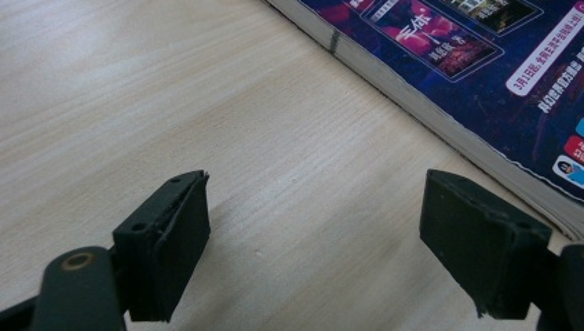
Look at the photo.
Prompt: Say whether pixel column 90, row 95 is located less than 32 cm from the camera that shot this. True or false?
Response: True.

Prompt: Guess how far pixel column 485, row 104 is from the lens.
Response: 13.0 cm.

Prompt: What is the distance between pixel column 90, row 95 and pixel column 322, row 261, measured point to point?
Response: 12.1 cm.

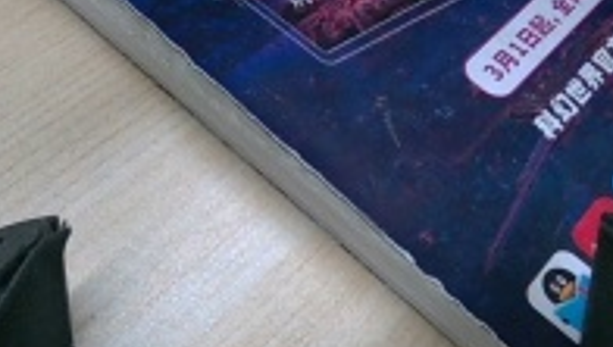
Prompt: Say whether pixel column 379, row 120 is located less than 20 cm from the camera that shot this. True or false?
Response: True.

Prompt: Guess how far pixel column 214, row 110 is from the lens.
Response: 11.9 cm.

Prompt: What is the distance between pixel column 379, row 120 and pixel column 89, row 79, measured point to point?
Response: 5.5 cm.

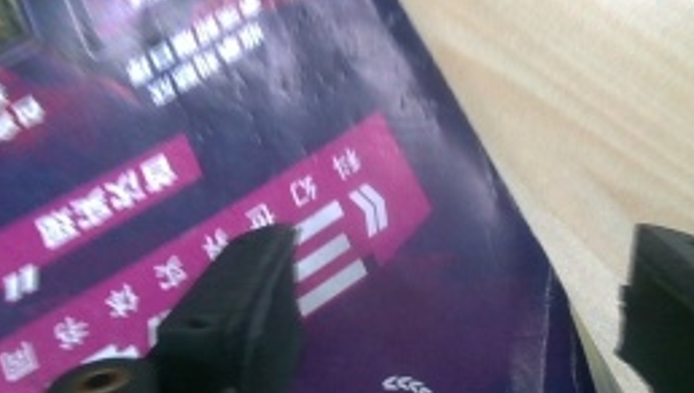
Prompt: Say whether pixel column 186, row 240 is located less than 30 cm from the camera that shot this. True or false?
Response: True.

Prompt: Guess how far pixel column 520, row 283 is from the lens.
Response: 11.5 cm.

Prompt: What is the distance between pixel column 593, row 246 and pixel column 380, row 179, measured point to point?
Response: 4.8 cm.

